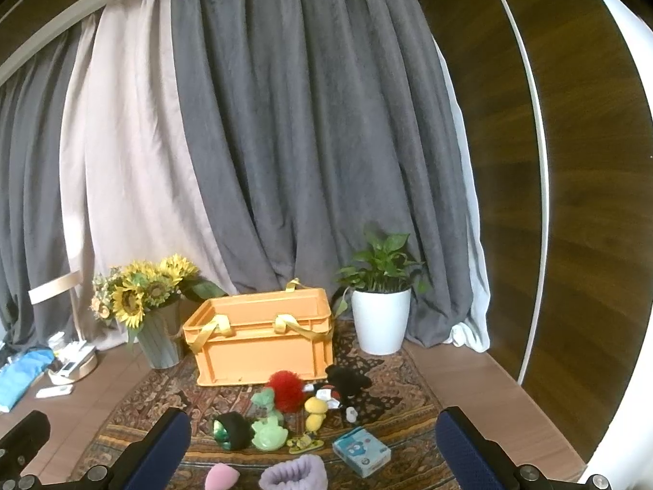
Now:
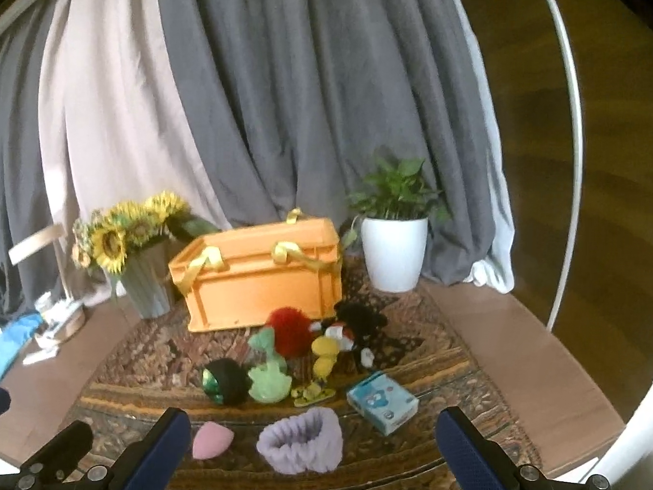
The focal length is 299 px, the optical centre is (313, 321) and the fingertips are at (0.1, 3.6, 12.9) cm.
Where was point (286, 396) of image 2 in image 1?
[283, 445]
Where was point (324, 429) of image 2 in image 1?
[312, 471]
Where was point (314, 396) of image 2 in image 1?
[306, 445]
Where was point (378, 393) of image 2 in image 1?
[357, 444]
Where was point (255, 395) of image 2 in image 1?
[257, 443]
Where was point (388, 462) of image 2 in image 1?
out of view
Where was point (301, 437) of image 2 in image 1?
[294, 477]
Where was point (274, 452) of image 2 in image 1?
[273, 487]
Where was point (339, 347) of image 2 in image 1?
[328, 406]
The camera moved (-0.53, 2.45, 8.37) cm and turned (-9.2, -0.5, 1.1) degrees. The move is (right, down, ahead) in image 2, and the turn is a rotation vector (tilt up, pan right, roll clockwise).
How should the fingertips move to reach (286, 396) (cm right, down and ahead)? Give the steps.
Match in image 1: (283, 445)
Lens distortion: small
Without the rotation = (283, 445) rotated by (9.2, 0.5, -1.1) degrees = (289, 392)
Disparity in y = 392 - 396 = -4 px, too small to triangulate
Depth by eye ≈ 37.1 cm
Right of the camera ≈ -3.4 cm
Down from the camera ≈ 9.6 cm
From the fingertips = (right, down, depth) - fingertips = (-3.4, 9.6, 37.1) - (0.1, 3.6, 12.9) = (-3.5, 6.0, 24.2) cm
Between the fingers? no
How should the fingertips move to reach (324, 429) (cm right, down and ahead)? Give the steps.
Match in image 1: (312, 471)
Lens distortion: too large to triangulate
Depth by eye ≈ 27.2 cm
Right of the camera ≈ 1.1 cm
Down from the camera ≈ 10.3 cm
From the fingertips = (right, down, depth) - fingertips = (1.1, 10.3, 27.2) - (0.1, 3.6, 12.9) = (1.0, 6.7, 14.3) cm
Between the fingers? no
